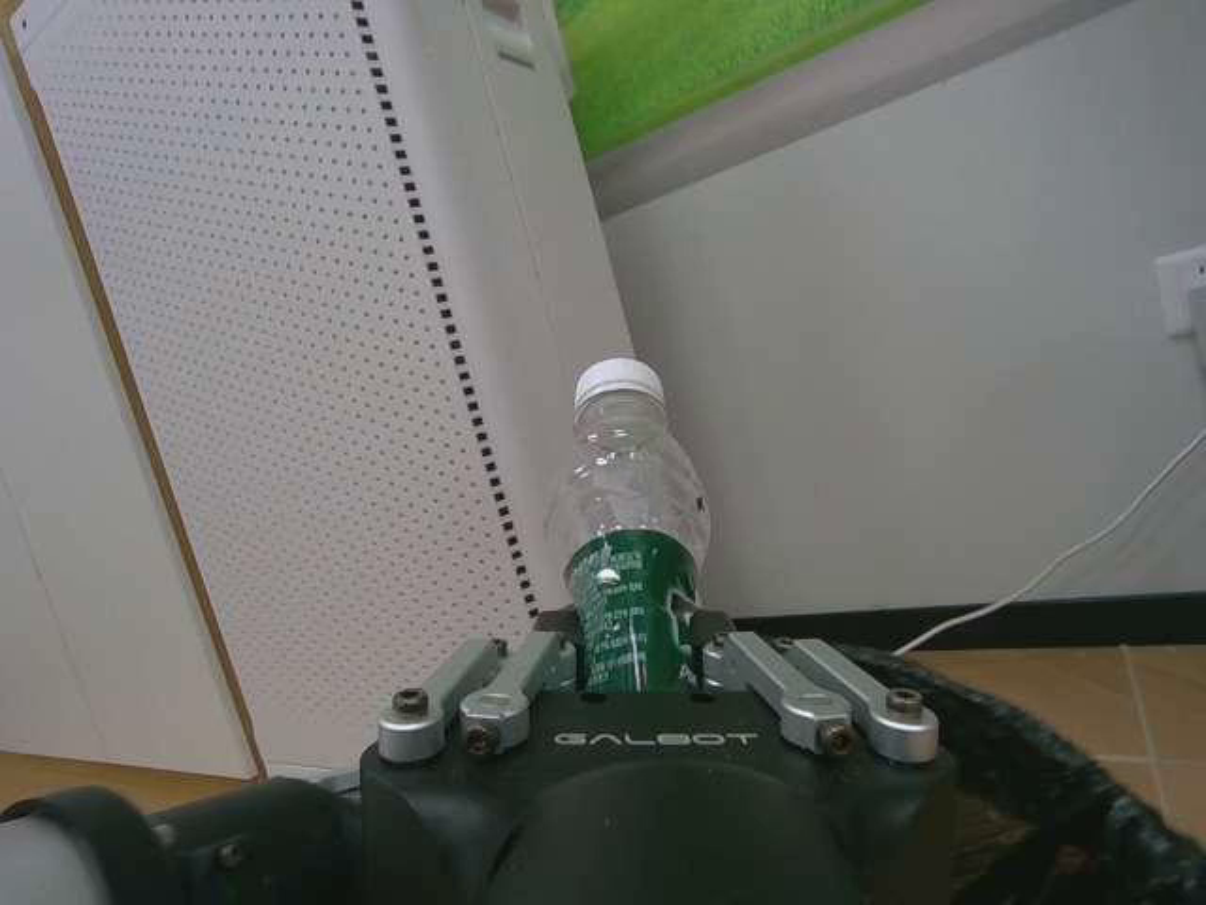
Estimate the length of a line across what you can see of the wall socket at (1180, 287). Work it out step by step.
Real size ≈ 8.3 cm
Opposite edges: (1180, 253), (1180, 334)
Apparent size = 334 − 253 = 81 px
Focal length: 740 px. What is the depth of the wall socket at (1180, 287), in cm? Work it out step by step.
Depth = focal length × real size ÷ apparent size = 740 × 8.3 ÷ 81 = 75.8 cm
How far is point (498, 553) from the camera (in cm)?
66.6
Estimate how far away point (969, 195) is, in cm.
83.6
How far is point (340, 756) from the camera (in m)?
0.871
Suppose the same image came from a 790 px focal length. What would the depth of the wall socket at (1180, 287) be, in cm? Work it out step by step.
Depth = focal length × real size ÷ apparent size = 790 × 8.3 ÷ 81 = 81.0 cm
